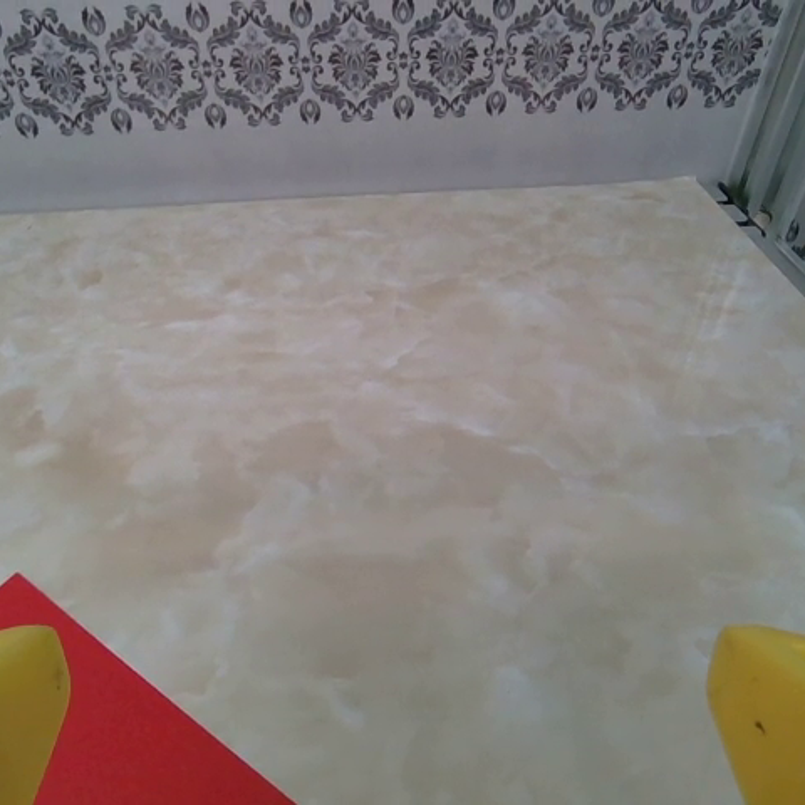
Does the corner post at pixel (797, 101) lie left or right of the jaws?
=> I'm going with right.
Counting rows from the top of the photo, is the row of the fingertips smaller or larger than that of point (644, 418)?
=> The row number is larger for the fingertips.
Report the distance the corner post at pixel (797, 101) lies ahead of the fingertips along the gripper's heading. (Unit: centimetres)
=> Still 36.5 centimetres.
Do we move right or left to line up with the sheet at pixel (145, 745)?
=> Going by the photo, left.
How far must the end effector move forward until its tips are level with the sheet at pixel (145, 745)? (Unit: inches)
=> 2.0 inches forward.
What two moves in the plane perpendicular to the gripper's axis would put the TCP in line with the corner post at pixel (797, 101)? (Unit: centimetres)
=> Move the gripper 24.9 centimetres right and 6.9 centimetres up.
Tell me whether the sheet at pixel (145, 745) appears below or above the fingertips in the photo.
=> The sheet at pixel (145, 745) appears below the fingertips in the photo.
